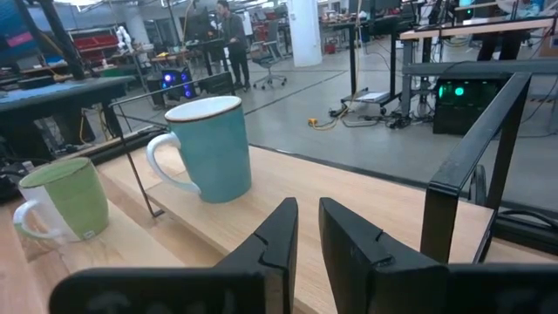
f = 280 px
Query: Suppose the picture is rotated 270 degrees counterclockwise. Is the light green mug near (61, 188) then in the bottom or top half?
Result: top
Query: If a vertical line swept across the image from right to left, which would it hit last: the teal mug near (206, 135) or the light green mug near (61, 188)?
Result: the light green mug
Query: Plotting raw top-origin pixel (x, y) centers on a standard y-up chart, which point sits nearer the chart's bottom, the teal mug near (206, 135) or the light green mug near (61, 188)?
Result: the teal mug
